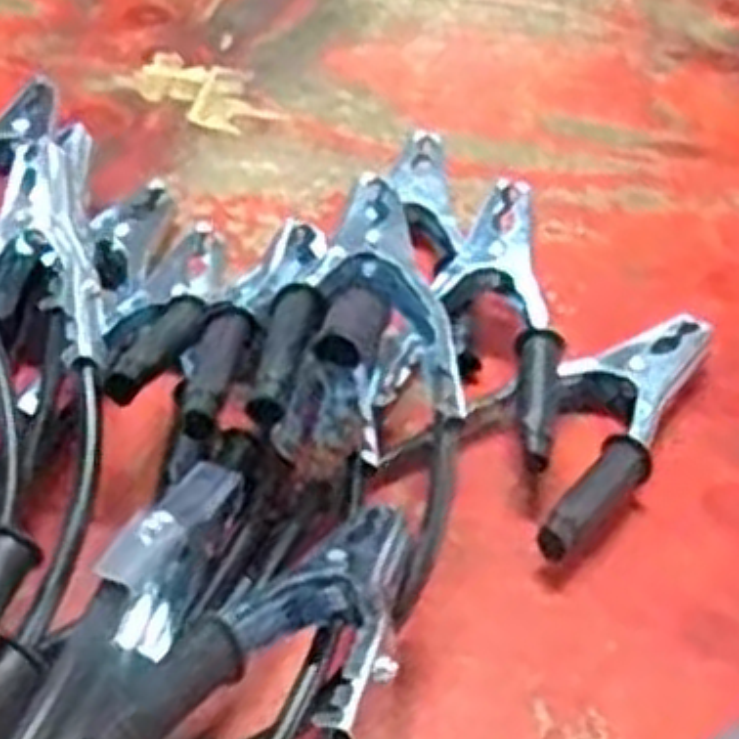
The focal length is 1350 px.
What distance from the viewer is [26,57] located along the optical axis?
31.08 inches

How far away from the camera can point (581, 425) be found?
59.8 cm

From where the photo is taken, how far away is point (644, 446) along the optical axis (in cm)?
56.5

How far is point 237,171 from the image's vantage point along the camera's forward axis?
0.710m

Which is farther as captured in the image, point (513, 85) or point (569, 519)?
point (513, 85)

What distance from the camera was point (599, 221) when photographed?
71.1 cm

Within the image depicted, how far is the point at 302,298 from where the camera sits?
526 mm

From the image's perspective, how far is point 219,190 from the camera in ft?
2.285

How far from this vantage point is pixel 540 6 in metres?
0.873

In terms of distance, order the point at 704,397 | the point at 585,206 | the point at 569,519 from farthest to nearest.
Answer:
the point at 585,206
the point at 704,397
the point at 569,519

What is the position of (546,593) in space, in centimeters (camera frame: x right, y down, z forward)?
(6.8, 8.7, 53.7)

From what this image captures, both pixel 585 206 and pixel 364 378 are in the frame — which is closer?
pixel 364 378

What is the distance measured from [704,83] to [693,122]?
45 millimetres

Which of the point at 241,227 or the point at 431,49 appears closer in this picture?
the point at 241,227

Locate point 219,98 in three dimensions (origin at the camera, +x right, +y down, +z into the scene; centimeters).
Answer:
(-8.5, -15.5, 76.4)

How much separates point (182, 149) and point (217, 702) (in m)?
0.347

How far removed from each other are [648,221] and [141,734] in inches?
16.26

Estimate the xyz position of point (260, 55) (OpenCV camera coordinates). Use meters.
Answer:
(-0.065, -0.188, 0.801)

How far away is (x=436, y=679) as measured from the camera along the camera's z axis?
19.88 inches

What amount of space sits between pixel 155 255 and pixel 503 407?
0.572 feet

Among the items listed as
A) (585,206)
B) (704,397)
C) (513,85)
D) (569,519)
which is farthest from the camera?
(513,85)

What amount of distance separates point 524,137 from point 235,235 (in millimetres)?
183

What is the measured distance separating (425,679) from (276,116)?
362 mm
